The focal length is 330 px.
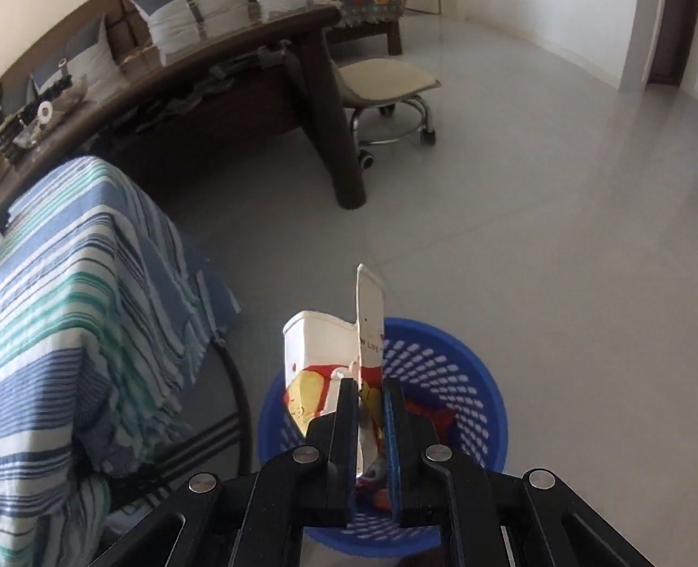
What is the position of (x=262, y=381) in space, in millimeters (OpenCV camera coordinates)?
(-167, 186, 607)

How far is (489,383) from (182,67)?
62.7cm

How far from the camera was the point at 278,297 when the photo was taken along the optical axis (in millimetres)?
703

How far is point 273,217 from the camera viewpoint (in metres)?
0.838

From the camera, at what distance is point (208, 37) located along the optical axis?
476mm

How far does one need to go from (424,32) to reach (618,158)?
1507 mm

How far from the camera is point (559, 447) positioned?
0.447 m

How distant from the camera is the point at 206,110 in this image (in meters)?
0.747

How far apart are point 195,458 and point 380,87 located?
3.041ft

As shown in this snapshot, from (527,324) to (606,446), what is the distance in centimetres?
29.6

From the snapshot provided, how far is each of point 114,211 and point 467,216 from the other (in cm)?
70.6

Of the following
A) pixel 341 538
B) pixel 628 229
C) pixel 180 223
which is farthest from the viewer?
pixel 180 223

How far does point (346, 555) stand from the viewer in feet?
1.367

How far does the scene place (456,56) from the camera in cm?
134.7

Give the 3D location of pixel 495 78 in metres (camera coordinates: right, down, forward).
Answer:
(0.624, -0.914, 1.168)

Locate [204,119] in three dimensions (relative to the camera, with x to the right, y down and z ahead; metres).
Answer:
(-0.390, -0.442, 0.763)

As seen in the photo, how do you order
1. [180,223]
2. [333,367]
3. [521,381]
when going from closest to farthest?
[333,367], [521,381], [180,223]

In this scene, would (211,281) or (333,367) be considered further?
(211,281)

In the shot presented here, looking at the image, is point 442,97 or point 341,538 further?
point 442,97

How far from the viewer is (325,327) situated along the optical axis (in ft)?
0.543

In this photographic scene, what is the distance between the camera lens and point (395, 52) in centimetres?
140.8

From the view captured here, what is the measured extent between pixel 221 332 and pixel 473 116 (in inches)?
40.01

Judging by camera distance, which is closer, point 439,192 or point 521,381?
point 521,381
